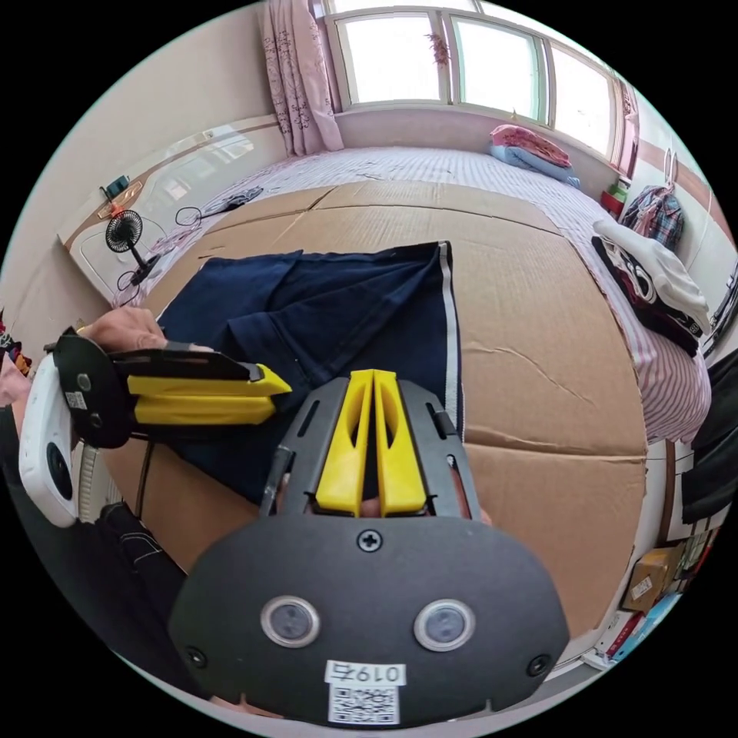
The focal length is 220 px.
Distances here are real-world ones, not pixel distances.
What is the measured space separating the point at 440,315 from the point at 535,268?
306mm

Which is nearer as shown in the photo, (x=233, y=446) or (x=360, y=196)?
(x=233, y=446)

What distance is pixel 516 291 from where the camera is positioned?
32.4cm

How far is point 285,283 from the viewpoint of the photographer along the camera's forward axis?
0.374 m

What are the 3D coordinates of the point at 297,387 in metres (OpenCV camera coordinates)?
(-0.093, 0.017, 0.265)

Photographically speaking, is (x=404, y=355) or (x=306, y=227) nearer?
(x=404, y=355)

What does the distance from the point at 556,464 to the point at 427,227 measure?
1.821 ft

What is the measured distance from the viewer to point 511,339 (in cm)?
27.8

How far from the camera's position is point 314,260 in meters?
0.395

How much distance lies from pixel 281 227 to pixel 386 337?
1.945 feet

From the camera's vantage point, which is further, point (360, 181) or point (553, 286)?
point (360, 181)

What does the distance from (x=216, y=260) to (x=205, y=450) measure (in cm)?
54.1

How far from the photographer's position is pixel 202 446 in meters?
0.241

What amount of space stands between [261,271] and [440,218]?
479mm

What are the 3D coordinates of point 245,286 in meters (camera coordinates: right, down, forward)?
(-0.270, -0.187, 0.397)

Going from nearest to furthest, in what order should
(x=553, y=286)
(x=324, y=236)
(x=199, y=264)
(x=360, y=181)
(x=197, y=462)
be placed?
(x=197, y=462) < (x=553, y=286) < (x=324, y=236) < (x=199, y=264) < (x=360, y=181)

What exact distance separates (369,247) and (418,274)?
0.194m

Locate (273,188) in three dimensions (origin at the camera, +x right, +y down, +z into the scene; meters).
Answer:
(-0.666, -1.252, 1.056)

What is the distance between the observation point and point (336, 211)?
0.572 m

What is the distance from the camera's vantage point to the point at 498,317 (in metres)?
0.299

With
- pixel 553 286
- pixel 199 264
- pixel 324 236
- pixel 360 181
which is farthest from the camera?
pixel 360 181

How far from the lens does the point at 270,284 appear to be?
1.249ft

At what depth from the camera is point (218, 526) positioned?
0.641 ft
